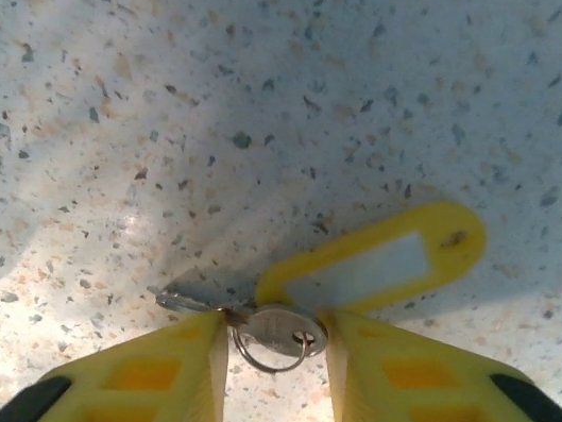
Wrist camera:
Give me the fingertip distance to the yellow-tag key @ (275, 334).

0.1cm

